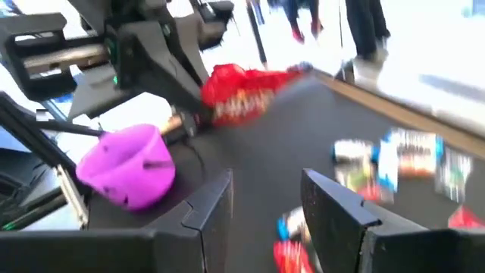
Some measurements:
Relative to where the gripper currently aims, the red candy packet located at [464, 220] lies 0.282 meters right and 0.165 meters down.
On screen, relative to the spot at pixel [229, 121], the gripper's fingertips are lower.
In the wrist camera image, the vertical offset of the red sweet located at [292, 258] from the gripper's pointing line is 0.235 meters down.
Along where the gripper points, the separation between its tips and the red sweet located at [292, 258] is 0.173 meters.
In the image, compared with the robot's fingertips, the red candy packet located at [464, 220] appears lower.
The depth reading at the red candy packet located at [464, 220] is 0.327 meters.
